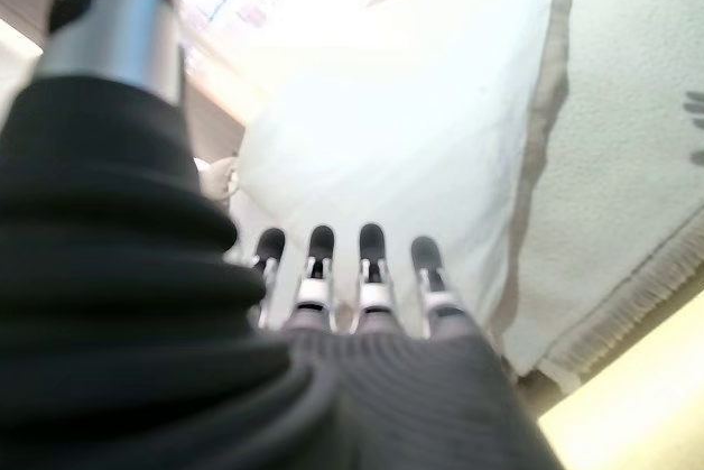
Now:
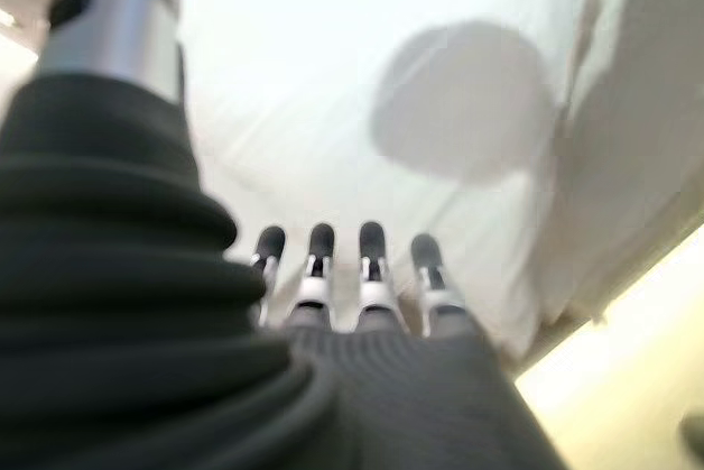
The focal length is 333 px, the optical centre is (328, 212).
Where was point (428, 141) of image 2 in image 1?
[425, 229]
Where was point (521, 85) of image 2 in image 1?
[488, 195]
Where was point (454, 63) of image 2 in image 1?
[444, 178]
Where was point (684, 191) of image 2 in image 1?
[637, 277]
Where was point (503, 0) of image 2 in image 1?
[477, 139]
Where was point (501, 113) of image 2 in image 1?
[474, 213]
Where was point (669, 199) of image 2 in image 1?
[624, 283]
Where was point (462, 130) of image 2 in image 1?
[448, 223]
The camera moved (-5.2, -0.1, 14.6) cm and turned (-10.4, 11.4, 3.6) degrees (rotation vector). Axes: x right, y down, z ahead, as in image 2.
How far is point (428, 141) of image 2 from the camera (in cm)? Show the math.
Match in image 1: (425, 229)
Lens distortion: small
With the camera's turn undone = (425, 229) rotated by (10.4, -11.4, -3.6) degrees = (356, 165)
Disparity in x = 356 - 428 = -72 px
Pixels from centre = 356 - 328 = 28 px
Depth = (focal length * move right - pixels from centre * move ahead) / disparity = (333 * (-5.2) - 28 * 14.6) / (-72) = (-1731.6 - 408.8) / (-72) = -2140.4 / (-72) = 29.7 cm
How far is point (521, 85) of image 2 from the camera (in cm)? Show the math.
Match in image 1: (488, 195)
Lens distortion: small
With the camera's turn undone = (488, 195) rotated by (10.4, -11.4, -3.6) degrees = (413, 129)
Disparity in x = 413 - 521 = -108 px
Pixels from centre = 413 - 328 = 85 px
Depth = (focal length * move right - pixels from centre * move ahead) / disparity = (333 * (-5.2) - 85 * 14.6) / (-108) = (-1731.6 - 1241) / (-108) = -2972.6 / (-108) = 27.5 cm
